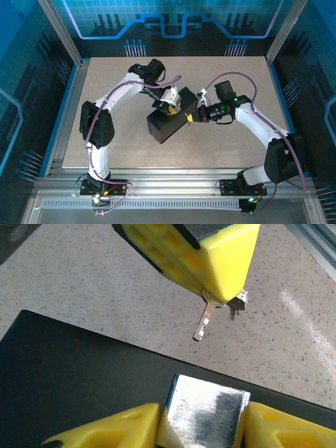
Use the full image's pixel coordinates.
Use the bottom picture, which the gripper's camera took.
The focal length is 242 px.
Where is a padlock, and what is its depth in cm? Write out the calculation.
Pixel: (203, 420)
Endpoints: (159, 424), (240, 444)
Size in pixels = √((240 - 159)² + (444 - 424)²) = 83 px
Actual size ≈ 2.9 cm
Distance from the camera = focal length × actual size / size in pixels = 242 × 2.9 / 83 = 8.5 cm
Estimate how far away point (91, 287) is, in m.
0.348
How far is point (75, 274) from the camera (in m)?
0.360
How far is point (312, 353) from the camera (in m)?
0.271
